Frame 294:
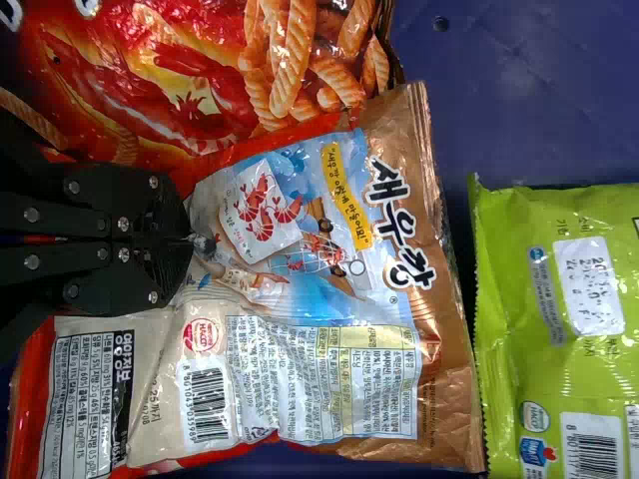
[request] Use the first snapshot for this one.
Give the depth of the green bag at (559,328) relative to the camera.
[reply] 16.2 cm.
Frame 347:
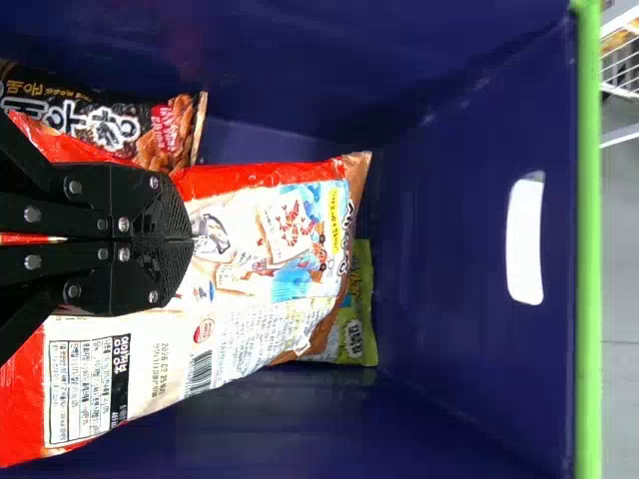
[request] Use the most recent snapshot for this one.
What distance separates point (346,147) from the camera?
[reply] 32.9 cm.
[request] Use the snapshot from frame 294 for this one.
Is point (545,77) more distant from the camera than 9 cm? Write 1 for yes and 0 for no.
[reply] 1
